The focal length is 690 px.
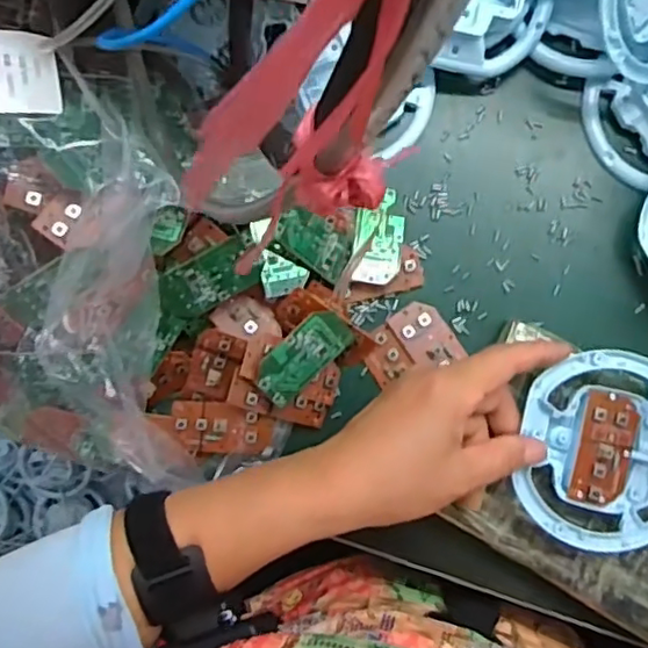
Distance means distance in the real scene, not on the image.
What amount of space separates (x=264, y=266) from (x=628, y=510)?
241 millimetres

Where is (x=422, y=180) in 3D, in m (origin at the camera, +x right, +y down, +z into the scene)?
(0.060, -0.087, 0.420)

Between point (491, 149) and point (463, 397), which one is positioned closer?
point (463, 397)

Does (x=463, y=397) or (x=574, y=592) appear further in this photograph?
(x=574, y=592)

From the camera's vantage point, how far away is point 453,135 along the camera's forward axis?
1.386 ft

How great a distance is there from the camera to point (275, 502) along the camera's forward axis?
0.337 metres

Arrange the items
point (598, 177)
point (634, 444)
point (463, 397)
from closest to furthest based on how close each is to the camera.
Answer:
point (463, 397), point (634, 444), point (598, 177)

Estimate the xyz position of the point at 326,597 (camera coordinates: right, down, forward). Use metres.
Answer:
(0.002, 0.182, 0.460)

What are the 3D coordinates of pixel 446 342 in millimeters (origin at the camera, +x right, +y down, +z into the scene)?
(73, 11, 415)

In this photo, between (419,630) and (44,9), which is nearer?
(44,9)

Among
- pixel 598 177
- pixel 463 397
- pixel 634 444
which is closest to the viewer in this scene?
pixel 463 397

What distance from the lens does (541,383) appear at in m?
0.374

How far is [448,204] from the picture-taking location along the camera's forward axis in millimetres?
421

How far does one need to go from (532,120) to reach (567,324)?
12.6cm

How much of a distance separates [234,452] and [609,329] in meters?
0.235

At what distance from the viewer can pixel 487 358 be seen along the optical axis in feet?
1.128

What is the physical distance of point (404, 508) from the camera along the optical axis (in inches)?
13.16

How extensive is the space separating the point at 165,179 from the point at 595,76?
26.2 cm

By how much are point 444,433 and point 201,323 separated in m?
0.165

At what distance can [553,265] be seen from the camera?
1.371 ft

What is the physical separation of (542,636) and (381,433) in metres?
0.217

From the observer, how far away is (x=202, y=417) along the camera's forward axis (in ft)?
1.338

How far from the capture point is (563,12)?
0.410 m
